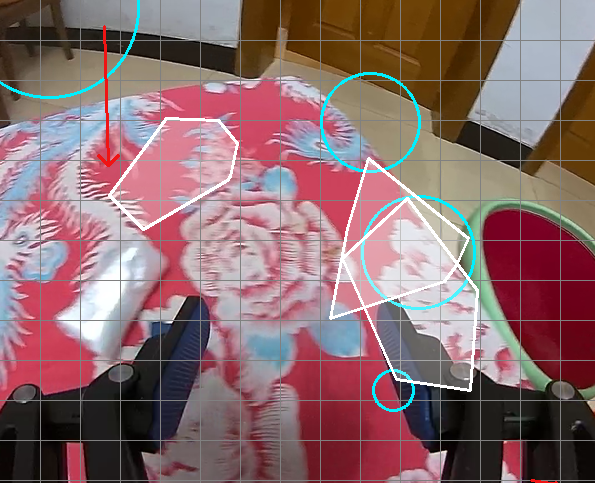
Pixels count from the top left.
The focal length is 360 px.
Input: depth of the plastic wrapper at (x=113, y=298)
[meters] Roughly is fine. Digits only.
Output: 0.17
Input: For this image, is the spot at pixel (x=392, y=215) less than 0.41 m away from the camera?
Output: yep
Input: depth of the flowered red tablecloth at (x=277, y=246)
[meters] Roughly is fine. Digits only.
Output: 0.24
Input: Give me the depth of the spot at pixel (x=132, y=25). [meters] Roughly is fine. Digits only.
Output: 1.29
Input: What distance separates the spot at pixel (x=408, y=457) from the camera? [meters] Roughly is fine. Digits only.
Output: 0.17
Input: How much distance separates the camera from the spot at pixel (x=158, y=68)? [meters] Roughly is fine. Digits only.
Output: 1.35
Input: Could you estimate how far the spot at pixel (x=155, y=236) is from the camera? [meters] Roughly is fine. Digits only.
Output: 0.23
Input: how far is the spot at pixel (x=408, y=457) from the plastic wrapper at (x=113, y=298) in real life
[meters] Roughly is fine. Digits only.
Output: 0.19
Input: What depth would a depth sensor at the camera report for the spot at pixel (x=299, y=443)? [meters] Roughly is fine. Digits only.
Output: 0.17
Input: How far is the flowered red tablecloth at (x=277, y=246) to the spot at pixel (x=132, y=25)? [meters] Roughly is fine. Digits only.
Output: 1.62
